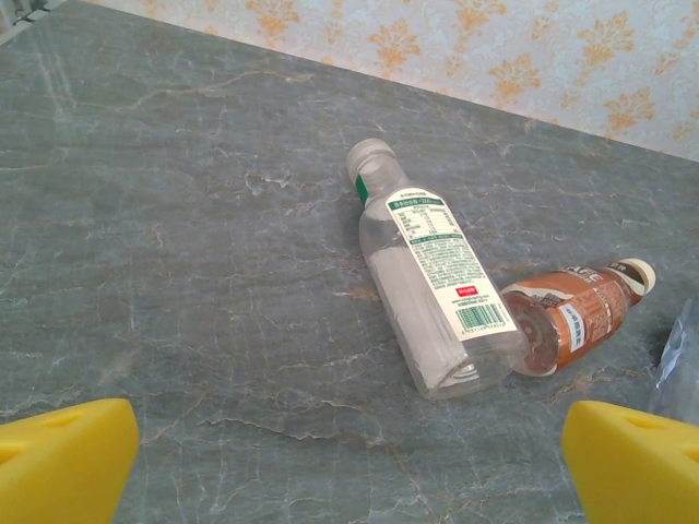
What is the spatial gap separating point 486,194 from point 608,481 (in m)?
0.35

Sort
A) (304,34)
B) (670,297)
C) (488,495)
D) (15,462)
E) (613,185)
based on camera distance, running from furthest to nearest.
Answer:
(304,34) → (613,185) → (670,297) → (488,495) → (15,462)

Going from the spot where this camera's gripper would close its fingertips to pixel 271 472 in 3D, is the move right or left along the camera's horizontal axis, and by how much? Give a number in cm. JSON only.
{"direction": "left", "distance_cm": 4.0}

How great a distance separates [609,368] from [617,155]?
304 mm

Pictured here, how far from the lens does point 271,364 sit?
26.5 cm

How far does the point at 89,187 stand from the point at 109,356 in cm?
14.4

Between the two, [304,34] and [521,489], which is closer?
[521,489]

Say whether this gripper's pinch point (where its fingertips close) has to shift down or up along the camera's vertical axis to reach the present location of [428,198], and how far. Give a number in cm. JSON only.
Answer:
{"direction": "up", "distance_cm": 7.9}

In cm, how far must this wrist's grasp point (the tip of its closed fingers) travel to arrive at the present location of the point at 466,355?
14.1

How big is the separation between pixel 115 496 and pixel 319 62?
0.50 m

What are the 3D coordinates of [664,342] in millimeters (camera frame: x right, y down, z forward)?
(254, 63, 337)

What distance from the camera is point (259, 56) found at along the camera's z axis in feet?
1.58

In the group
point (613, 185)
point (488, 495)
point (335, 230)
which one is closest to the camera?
point (488, 495)

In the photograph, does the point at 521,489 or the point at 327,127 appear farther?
the point at 327,127

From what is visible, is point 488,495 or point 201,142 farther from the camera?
point 201,142

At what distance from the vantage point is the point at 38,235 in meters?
0.29

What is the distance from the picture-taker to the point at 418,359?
0.793ft

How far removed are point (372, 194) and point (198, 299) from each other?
0.14m

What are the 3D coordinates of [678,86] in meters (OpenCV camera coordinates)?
(0.370, -0.195, 0.471)

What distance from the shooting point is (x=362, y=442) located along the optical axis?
24.7 centimetres

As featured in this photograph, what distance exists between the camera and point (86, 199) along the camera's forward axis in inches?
12.40

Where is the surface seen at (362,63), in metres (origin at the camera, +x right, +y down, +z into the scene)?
(0.021, -0.235, 0.505)

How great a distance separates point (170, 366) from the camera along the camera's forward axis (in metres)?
0.25

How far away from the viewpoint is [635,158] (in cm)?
50.4

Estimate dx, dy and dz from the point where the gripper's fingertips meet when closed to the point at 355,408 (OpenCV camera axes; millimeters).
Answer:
(6, 53, 164)

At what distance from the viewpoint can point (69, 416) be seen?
0.268ft

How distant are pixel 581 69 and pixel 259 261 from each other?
421mm
